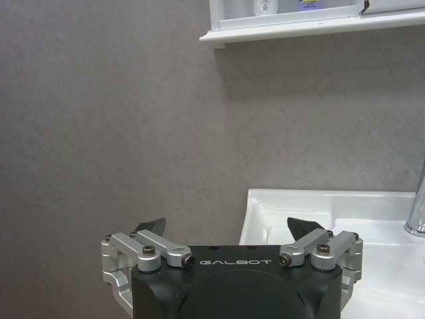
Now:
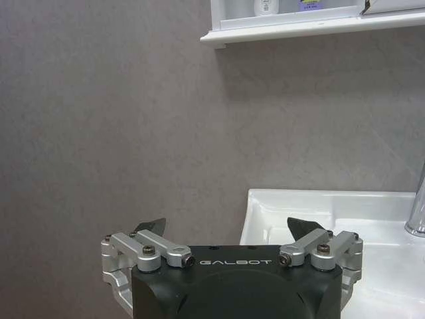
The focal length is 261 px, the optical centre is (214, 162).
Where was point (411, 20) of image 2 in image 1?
[410, 20]
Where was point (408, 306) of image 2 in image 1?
[408, 306]
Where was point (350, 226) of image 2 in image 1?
[350, 226]
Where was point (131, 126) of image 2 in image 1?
[131, 126]
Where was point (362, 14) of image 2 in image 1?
[361, 13]
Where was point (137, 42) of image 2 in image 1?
[136, 42]
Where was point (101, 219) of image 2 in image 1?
[101, 219]
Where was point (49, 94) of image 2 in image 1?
[48, 94]
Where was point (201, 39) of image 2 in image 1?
[200, 39]
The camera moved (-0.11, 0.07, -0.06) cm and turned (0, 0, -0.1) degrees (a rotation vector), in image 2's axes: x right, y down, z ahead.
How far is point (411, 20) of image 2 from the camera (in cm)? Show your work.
Match in image 1: (410, 20)
Lens distortion: small
With the camera's turn undone = (410, 20) rotated by (0, 0, 0.1) degrees = (410, 20)
Disparity in x = 410 - 411 = -1 px, too small to triangulate
Estimated depth: about 44.4 cm
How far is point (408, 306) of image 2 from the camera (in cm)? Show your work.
Match in image 1: (408, 306)
Lens distortion: small
With the camera's turn undone = (408, 306) rotated by (0, 0, 0.1) degrees = (408, 306)
Disparity in x = 408 - 408 = 0 px, too small to triangulate
Estimated depth: about 54.9 cm
